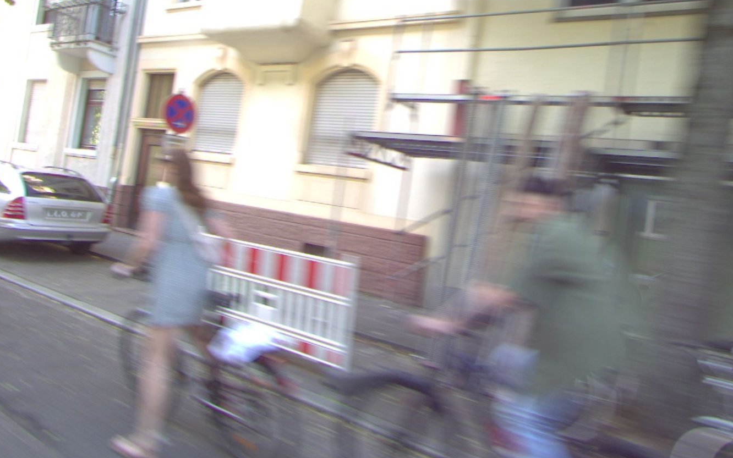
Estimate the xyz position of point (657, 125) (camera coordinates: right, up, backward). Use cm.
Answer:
(370, 126, -650)

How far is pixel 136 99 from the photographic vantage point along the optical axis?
13.7 metres

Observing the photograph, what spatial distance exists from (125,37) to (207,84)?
10.9 feet

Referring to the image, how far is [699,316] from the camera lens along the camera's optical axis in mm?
3783

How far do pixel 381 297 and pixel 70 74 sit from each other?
38.1 ft

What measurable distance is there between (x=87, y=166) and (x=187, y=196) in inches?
513

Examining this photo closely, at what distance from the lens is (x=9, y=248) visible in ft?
33.5

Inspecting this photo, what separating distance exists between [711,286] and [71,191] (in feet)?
30.4

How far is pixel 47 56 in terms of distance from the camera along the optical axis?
54.3 feet

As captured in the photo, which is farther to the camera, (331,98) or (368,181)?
(331,98)

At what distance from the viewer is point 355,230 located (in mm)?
9247

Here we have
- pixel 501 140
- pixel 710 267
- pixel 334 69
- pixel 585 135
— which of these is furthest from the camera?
pixel 334 69

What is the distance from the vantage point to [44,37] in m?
16.8

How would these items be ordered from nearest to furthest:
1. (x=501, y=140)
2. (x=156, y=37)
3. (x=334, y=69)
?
(x=501, y=140)
(x=334, y=69)
(x=156, y=37)

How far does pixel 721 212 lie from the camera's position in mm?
3720

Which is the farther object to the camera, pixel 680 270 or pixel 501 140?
pixel 501 140

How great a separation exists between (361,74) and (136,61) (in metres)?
6.84

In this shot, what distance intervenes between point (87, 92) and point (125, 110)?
8.36ft

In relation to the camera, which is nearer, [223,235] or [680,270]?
[223,235]

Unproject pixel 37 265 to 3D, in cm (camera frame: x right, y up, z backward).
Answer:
(-497, -53, -894)

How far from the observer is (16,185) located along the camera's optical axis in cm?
895

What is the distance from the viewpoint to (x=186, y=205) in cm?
335

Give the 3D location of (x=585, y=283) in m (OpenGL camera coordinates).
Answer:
(0.95, -0.23, -2.28)
